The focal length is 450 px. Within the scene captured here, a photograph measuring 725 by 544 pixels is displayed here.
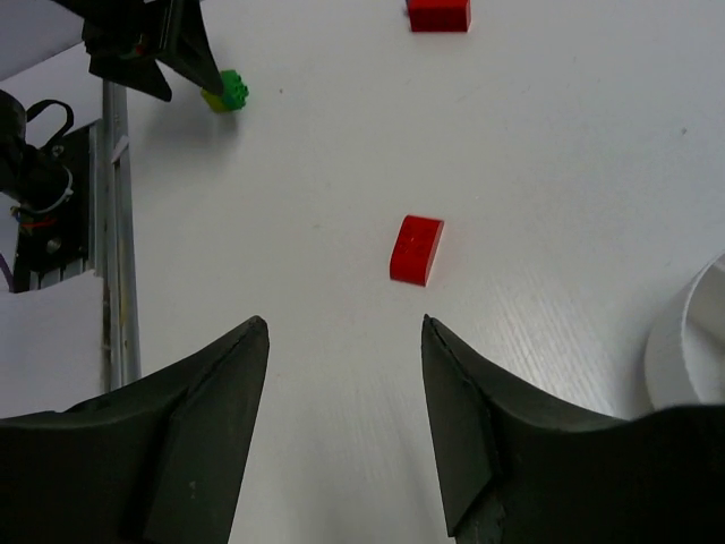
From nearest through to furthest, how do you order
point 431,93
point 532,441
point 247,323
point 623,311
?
1. point 532,441
2. point 247,323
3. point 623,311
4. point 431,93

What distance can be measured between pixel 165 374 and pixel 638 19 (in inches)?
20.95

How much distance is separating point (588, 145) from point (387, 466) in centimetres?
32.1

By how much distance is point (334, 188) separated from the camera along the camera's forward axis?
44.5 centimetres

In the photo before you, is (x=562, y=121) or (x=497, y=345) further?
(x=562, y=121)

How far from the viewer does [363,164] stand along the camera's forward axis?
0.447 meters

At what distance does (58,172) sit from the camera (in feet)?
1.684

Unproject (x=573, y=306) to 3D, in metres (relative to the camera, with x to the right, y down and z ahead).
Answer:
(0.162, 0.021, 0.340)

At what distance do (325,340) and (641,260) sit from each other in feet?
0.853

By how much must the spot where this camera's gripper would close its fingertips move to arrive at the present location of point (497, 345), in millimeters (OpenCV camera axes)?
(111, 35, 194)

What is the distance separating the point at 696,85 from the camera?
385 millimetres

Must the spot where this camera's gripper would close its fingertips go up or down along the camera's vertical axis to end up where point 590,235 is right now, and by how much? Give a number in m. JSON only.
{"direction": "up", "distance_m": 0.052}

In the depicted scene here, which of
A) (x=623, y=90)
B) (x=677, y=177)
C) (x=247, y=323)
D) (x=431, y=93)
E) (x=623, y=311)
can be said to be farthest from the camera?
(x=431, y=93)

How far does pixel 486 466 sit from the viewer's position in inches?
2.85

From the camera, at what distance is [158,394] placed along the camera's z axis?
82 mm

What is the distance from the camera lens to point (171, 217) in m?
0.491

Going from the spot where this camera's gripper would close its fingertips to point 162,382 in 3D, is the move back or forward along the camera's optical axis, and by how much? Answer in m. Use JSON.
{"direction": "back", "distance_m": 0.060}

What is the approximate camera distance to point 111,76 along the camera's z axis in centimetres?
44.0

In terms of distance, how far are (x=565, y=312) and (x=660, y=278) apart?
0.074m

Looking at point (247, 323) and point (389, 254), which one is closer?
point (247, 323)

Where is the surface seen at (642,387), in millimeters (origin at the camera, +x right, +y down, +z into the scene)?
(195, 75, 306)

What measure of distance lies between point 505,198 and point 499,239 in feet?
0.134

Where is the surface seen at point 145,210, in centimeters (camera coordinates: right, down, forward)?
(-24.9, -7.9, 50.6)

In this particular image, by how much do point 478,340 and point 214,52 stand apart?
1.694 feet

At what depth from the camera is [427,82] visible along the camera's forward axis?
1.537 feet

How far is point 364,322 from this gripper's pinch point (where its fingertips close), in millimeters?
232

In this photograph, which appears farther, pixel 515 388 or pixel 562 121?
pixel 562 121
